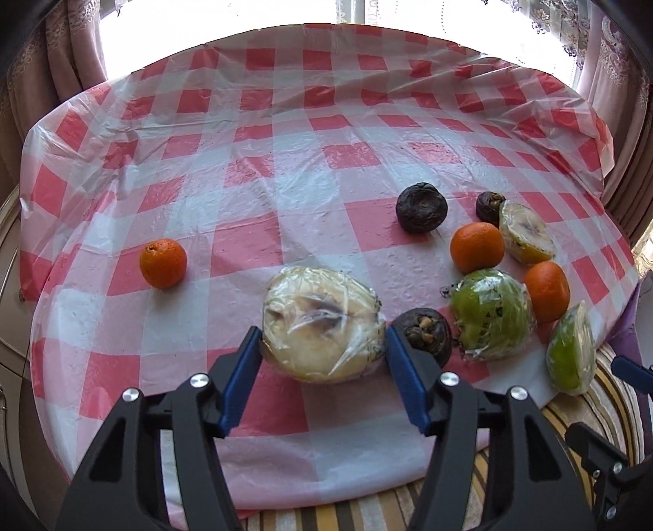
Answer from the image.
Q1. Find which of the point at (304,448) and the lone orange located at (163,262) lies farther from the camera.
A1. lone orange located at (163,262)

Q2. The red-and-white checked tablecloth located at (286,172) is how far from the camera (centimetres)?
A2. 24

Q3. Out of the point at (443,348) and the point at (281,154), which one is the farther away?
A3. point at (281,154)

Q4. Which sits closer to the camera, the point at (299,166) or the point at (496,273), in this frame?
A4. point at (496,273)

Q5. How far would I have to move to get from the red-and-white checked tablecloth located at (286,172) to the point at (443,348) in a straight line (centimetres)?
A5. 21

